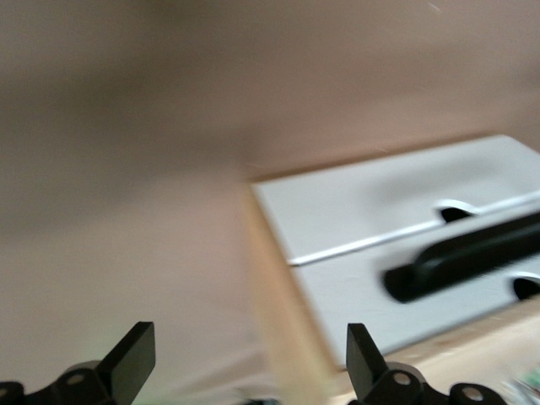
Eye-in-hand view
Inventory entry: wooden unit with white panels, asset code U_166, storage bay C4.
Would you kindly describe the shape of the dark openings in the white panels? The dark openings have a rounded shape.
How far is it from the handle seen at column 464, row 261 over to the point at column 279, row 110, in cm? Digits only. 19.4
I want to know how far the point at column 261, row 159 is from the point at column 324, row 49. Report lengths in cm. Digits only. 11.3
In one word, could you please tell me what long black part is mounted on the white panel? Handle
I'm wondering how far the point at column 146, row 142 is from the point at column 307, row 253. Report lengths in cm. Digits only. 16.0
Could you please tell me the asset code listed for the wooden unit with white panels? The asset code listed is U_166.
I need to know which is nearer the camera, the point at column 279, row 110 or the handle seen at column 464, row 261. handle seen at column 464, row 261
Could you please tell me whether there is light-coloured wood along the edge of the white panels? Yes, there is light-coloured wood along the edge of the white panels.
